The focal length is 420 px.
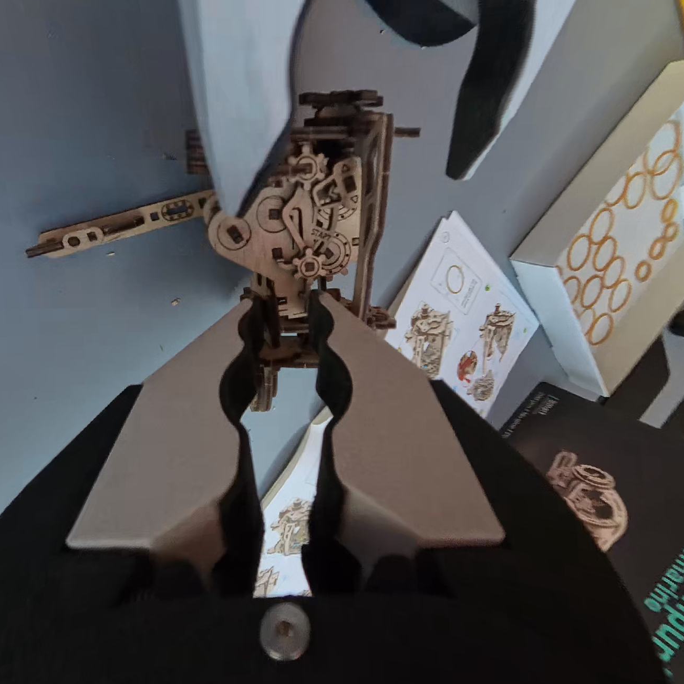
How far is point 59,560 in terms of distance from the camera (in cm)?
5.7

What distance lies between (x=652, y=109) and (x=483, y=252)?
0.498ft

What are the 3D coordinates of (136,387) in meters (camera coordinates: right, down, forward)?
(-0.046, 0.010, 0.089)

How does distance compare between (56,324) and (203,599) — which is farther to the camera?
(56,324)

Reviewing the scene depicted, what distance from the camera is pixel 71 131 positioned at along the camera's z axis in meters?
0.143

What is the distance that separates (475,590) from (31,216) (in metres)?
0.177

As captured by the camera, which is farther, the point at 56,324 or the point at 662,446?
the point at 662,446

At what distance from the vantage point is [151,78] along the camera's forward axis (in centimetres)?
15.2

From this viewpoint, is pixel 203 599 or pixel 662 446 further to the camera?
pixel 662 446

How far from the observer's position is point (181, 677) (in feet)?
0.148

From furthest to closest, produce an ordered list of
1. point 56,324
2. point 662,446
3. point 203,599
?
point 662,446
point 56,324
point 203,599

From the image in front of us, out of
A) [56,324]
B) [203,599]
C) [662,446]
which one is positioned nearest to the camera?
[203,599]

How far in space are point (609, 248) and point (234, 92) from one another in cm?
37.4

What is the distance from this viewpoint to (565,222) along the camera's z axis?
29.4 cm

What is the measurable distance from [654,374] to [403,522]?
552mm

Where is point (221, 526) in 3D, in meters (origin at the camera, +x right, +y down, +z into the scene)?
(-0.021, 0.031, 0.069)

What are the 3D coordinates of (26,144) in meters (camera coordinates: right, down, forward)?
(-0.113, -0.070, 0.137)

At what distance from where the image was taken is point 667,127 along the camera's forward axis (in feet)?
1.161

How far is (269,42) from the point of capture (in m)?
0.072

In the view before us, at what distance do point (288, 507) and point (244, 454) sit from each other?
0.659 feet

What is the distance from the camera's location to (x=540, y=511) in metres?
0.073

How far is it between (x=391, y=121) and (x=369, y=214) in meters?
0.027

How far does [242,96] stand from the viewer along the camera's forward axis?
0.077 m
